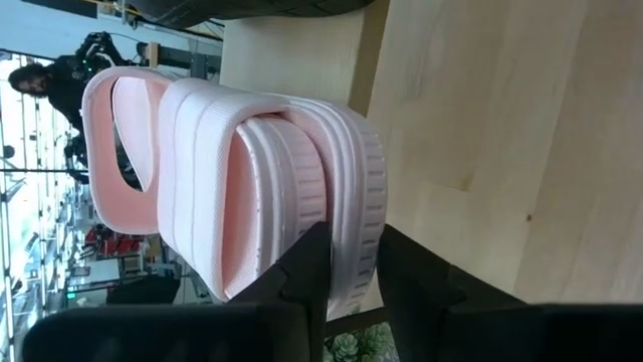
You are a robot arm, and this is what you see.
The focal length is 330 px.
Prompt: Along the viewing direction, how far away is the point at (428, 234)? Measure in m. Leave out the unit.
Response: 0.279

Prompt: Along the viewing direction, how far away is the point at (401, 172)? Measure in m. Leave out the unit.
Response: 0.305

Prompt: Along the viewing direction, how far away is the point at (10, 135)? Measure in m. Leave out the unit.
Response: 2.606

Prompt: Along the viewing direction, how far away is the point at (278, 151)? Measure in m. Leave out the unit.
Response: 0.103

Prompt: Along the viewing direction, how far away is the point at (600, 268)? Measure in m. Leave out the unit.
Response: 0.179

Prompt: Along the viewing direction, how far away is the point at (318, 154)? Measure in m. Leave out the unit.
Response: 0.108

